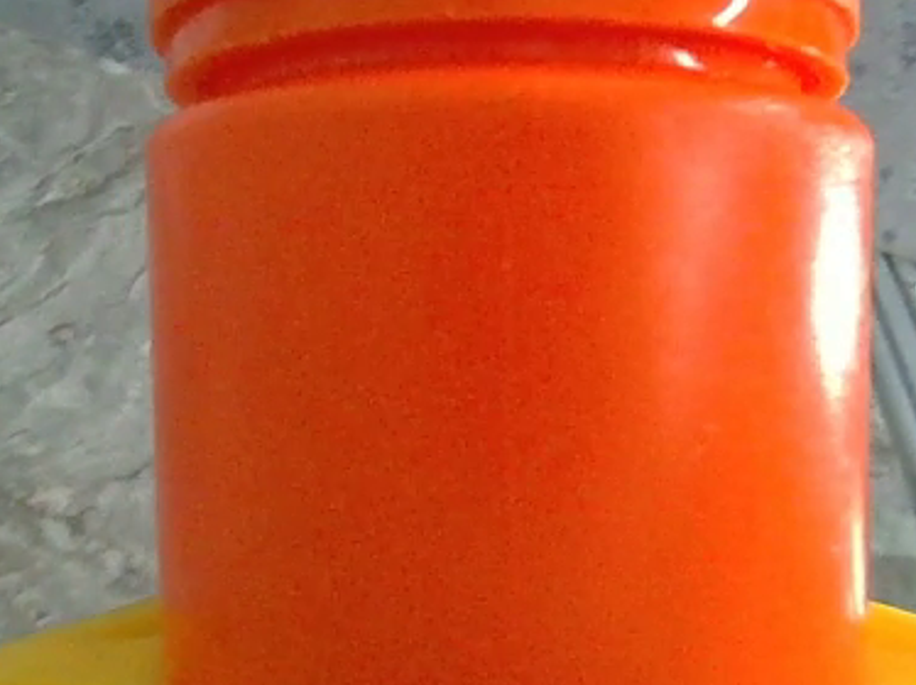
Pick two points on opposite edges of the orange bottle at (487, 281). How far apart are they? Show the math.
True size ≈ 4.5 cm
Opposite edges: (155, 281), (865, 281)
Apparent size = 865 − 155 = 710 px
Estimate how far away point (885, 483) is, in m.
0.53
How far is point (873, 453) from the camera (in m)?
0.55
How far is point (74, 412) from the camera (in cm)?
39.3
